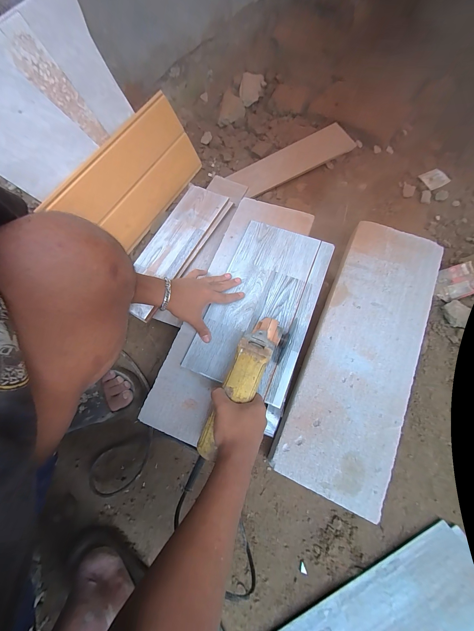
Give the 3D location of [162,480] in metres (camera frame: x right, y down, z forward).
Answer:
(-0.153, 0.339, 0.518)

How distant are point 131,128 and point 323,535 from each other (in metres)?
1.005

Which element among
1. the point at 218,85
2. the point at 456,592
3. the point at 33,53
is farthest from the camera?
the point at 218,85

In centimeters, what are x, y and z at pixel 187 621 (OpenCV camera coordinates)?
(-4.3, 26.6, 21.9)

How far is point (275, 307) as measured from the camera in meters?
0.556

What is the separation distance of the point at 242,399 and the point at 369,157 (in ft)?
2.696

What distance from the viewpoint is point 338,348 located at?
0.526 m

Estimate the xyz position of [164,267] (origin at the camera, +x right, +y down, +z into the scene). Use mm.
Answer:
(-190, -124, 656)

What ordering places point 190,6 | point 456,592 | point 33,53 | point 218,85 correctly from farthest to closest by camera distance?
point 218,85 → point 190,6 → point 33,53 → point 456,592

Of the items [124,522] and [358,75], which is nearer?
[124,522]

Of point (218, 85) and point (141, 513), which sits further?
point (218, 85)

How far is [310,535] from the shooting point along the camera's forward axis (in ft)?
1.590

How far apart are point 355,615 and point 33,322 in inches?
25.77

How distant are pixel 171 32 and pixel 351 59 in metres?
0.633

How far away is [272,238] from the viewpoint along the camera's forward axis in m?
0.617

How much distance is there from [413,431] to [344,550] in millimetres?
269

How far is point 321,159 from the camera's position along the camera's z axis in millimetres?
757

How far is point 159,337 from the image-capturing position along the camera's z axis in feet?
2.094

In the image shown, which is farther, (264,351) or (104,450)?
(104,450)

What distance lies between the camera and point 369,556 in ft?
1.533

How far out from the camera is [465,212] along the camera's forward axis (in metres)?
0.729

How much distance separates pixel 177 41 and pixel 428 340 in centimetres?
104.5

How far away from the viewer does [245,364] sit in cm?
44.3
